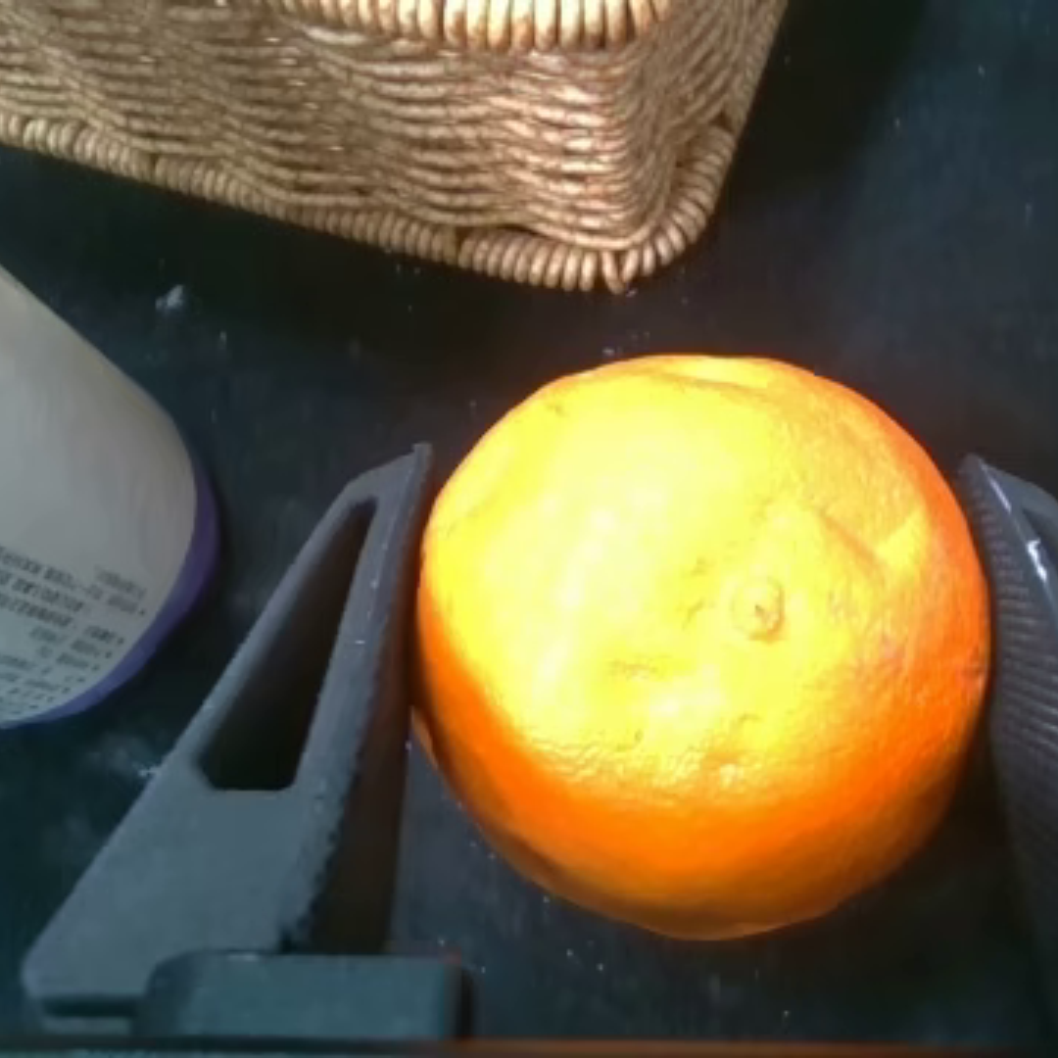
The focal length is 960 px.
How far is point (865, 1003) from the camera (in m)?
0.142
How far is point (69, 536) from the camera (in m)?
0.133
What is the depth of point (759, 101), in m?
0.187
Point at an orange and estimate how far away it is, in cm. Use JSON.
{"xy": [706, 621], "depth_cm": 9.6}
